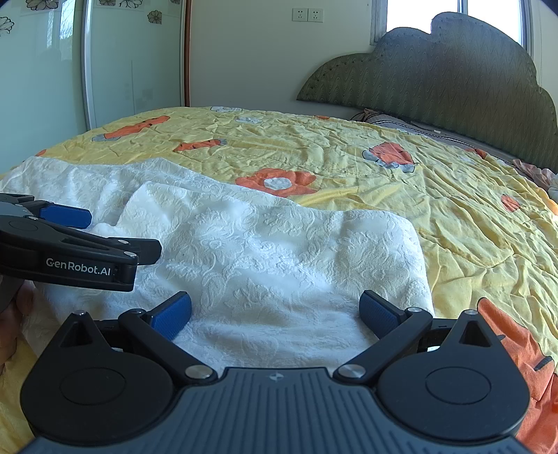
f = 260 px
From the lens, pixel 341,105 is about 1322 mm away.
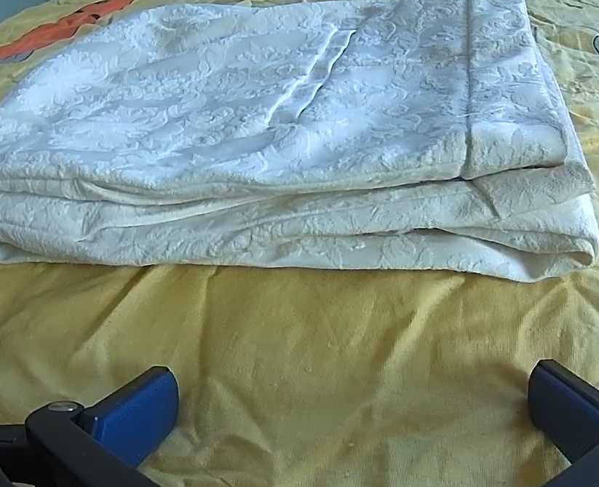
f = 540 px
From the lens, pixel 394,344 is about 160 mm away.
